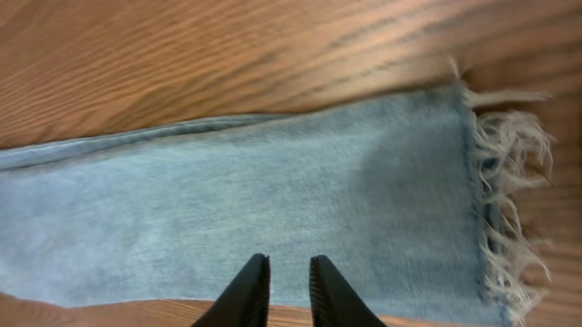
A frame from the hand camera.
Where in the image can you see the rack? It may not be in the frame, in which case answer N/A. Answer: N/A
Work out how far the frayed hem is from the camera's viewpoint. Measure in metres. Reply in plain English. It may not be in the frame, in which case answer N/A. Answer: 0.142 m, roughly.
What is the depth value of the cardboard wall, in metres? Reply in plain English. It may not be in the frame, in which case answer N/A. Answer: N/A
